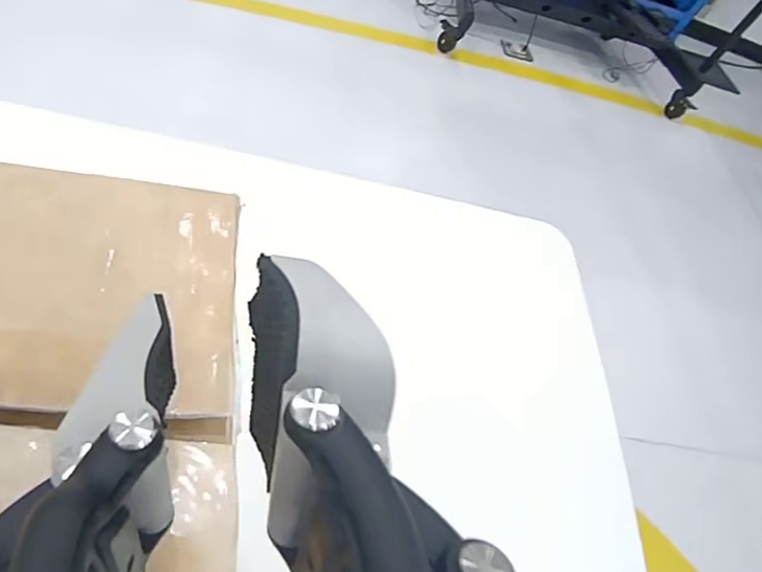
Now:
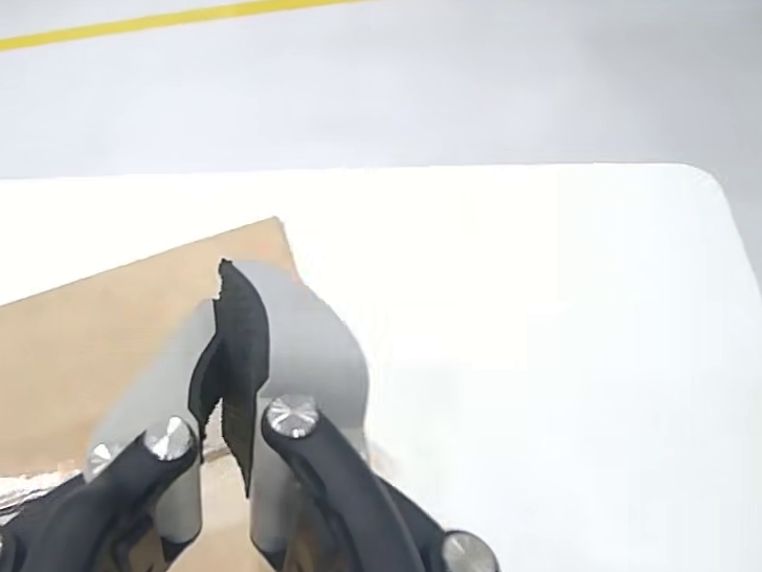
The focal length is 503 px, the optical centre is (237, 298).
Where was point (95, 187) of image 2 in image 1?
out of view
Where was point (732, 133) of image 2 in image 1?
[538, 212]
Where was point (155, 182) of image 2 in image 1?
[52, 117]
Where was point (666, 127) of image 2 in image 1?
[492, 195]
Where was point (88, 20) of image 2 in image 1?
out of view
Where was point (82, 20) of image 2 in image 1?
out of view
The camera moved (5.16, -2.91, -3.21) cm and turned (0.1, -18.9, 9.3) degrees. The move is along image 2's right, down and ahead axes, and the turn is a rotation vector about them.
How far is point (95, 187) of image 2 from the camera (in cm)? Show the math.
Same point in image 1: out of view, so can't triangulate
Depth by eye ≈ 57.2 cm
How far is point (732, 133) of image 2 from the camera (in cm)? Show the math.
Same point in image 1: (538, 212)
Lens distortion: too large to triangulate
Depth by eye ≈ 116.1 cm
